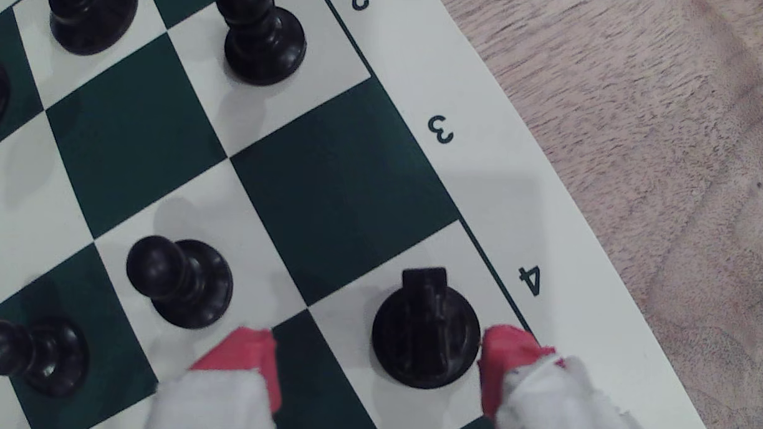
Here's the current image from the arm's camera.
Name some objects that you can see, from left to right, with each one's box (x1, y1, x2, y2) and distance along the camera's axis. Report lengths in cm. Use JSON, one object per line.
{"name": "black chess pawn", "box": [127, 236, 233, 329], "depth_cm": 14.7}
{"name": "black chess pawn", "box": [371, 268, 481, 389], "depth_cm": 13.8}

